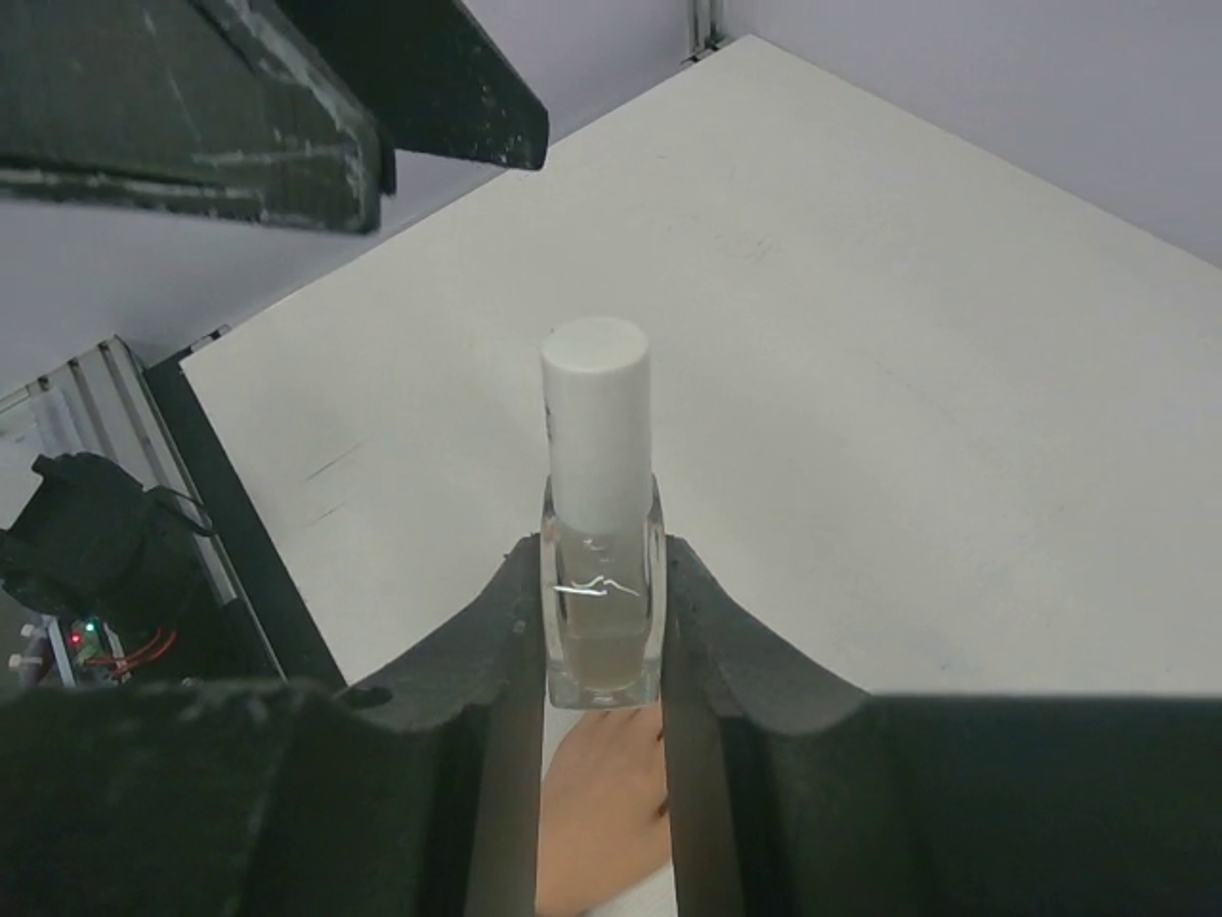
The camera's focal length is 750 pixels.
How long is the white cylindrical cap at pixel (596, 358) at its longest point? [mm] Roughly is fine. 33 mm
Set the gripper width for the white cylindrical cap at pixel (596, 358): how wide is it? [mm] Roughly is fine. 15 mm
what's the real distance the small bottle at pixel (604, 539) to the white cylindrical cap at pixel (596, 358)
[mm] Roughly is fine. 31 mm
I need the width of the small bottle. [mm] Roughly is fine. 20 mm
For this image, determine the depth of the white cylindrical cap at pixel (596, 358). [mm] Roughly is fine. 104 mm
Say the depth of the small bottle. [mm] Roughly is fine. 119 mm
